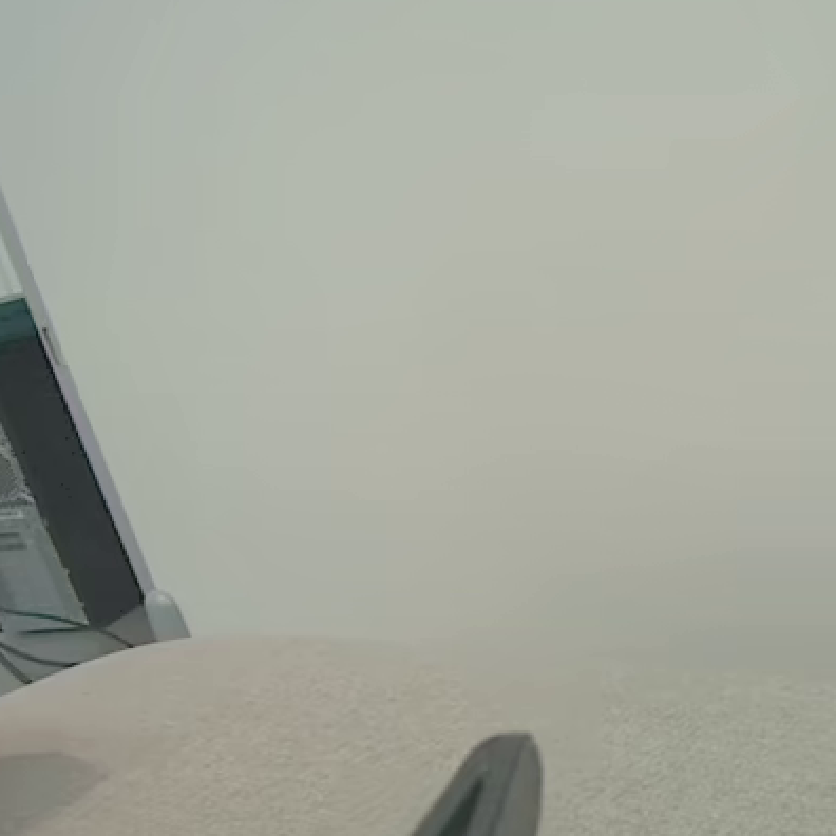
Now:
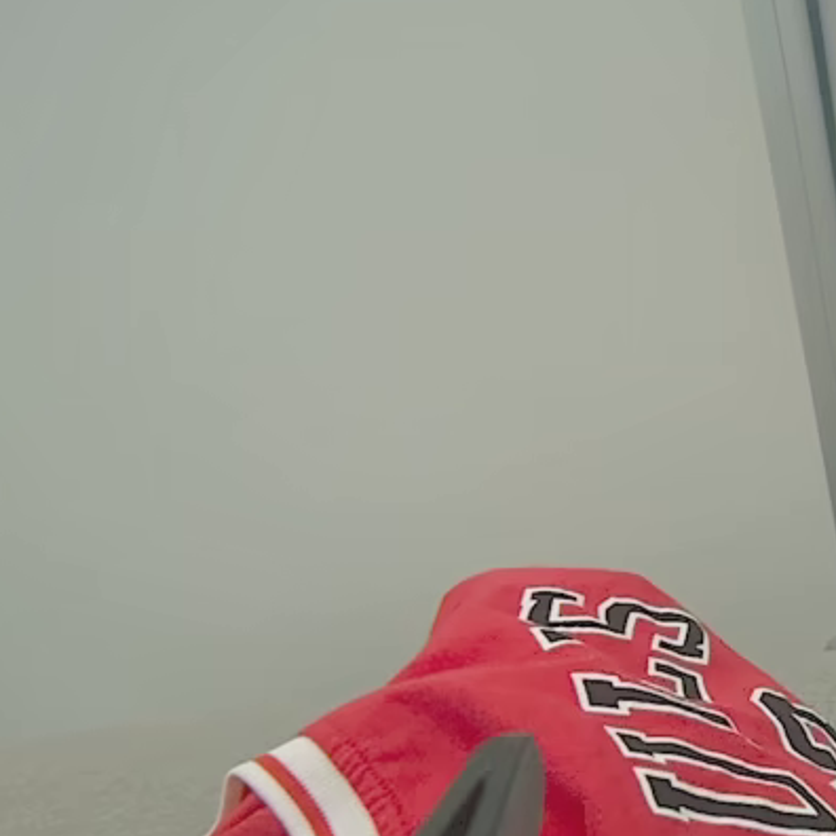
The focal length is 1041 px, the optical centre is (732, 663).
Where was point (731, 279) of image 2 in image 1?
out of view
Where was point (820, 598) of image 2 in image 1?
out of view
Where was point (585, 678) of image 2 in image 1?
out of view
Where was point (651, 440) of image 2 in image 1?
out of view
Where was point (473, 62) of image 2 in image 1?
out of view
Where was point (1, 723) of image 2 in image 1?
[253, 599]
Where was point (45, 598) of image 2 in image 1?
[312, 485]
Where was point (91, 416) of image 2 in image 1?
[384, 307]
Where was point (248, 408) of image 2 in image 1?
[539, 319]
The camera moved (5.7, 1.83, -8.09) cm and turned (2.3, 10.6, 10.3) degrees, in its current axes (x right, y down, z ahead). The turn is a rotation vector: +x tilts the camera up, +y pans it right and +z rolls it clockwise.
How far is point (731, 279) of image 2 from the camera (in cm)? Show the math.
In image 1: out of view, so can't triangulate
Depth by eye ≈ 67.4 cm
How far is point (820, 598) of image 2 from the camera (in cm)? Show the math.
In image 1: out of view, so can't triangulate
Depth by eye ≈ 76.8 cm
